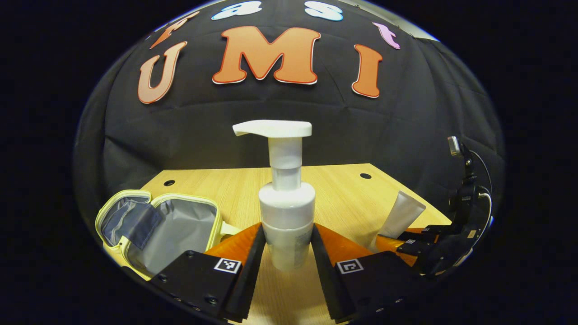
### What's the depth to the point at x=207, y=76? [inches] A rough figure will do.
It's 15 in away.

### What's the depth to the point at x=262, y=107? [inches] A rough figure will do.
It's 19 in away.

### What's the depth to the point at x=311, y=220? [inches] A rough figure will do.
It's 4 in away.

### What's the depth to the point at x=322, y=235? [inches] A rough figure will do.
It's 4 in away.

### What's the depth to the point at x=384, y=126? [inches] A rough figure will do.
It's 24 in away.

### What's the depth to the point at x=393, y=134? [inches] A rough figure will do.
It's 26 in away.

